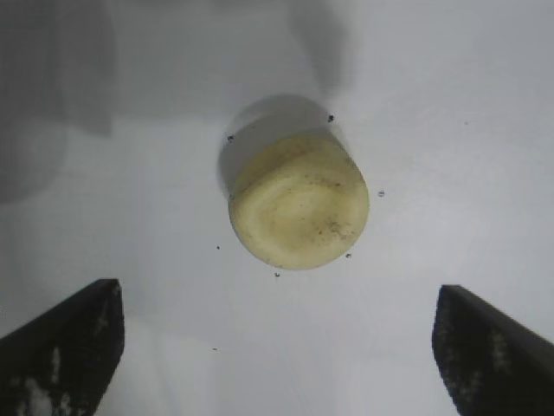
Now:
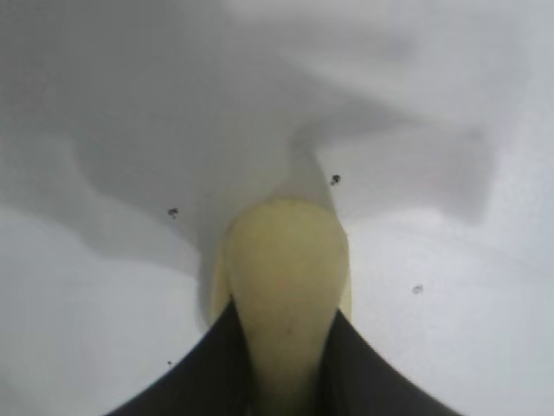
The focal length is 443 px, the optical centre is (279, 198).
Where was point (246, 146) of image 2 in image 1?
[278, 95]
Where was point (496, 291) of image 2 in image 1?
[430, 195]
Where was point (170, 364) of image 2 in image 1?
[220, 245]
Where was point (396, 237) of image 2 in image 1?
[367, 157]
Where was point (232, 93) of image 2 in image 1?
[272, 63]
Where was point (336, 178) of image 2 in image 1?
[331, 117]
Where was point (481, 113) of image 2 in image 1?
[416, 79]
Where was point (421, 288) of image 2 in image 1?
[383, 193]
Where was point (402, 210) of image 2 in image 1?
[371, 139]
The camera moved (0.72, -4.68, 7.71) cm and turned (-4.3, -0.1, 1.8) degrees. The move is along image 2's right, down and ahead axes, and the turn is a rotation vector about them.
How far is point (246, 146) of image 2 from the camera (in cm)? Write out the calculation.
Match in image 1: (278, 95)
Lens distortion: small
With the camera's turn undone = (278, 95) rotated by (4.3, 0.1, -1.8) degrees = (275, 59)
Shift in y = 59 - 146 = -87 px
Pixels from centre = 59 - 198 = -139 px
Depth = (focal length * move down - pixels from centre * move ahead) / shift = (443 * (-4.68) - (-139) * 7.71) / (-87) = (-2073.24 - (-1071.69)) / (-87) = -1001.55 / (-87) = 11.5 cm
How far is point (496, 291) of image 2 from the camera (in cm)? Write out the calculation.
Match in image 1: (430, 195)
Lens distortion: small
With the camera's turn undone = (430, 195) rotated by (4.3, 0.1, -1.8) degrees = (431, 157)
Shift in y = 157 - 291 = -134 px
Pixels from centre = 157 - 198 = -41 px
Depth = (focal length * move down - pixels from centre * move ahead) / shift = (443 * (-4.68) - (-41) * 7.71) / (-134) = (-2073.24 - (-316.11)) / (-134) = -1757.13 / (-134) = 13.1 cm
